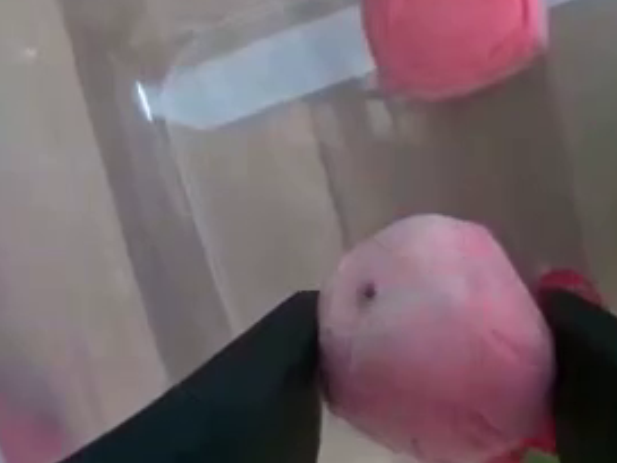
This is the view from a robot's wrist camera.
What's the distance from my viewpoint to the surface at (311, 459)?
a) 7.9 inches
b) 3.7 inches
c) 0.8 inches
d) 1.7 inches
b) 3.7 inches

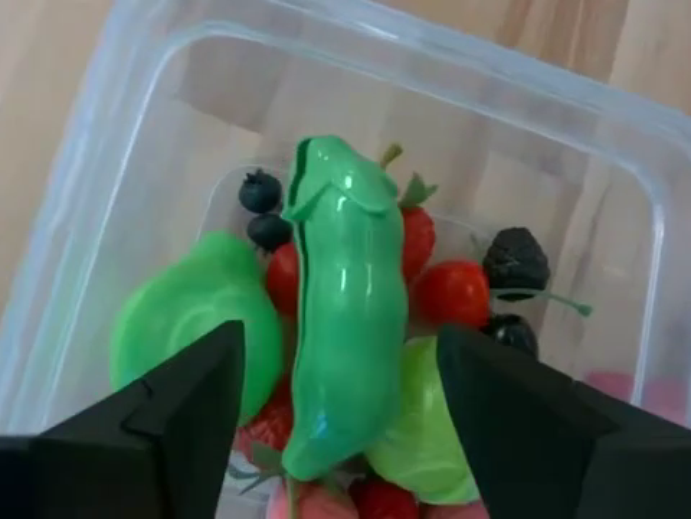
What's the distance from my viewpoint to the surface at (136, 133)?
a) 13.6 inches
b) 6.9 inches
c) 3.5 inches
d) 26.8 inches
b) 6.9 inches

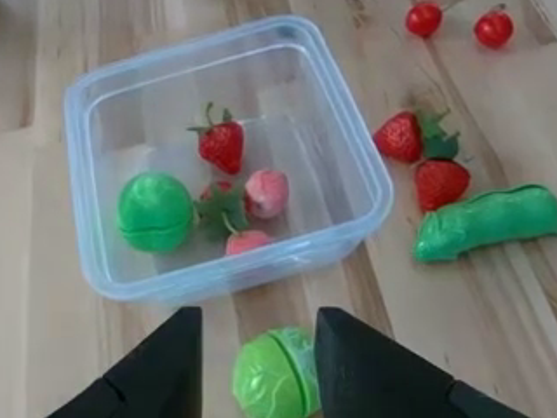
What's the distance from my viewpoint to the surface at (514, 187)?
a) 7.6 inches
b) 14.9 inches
b) 14.9 inches

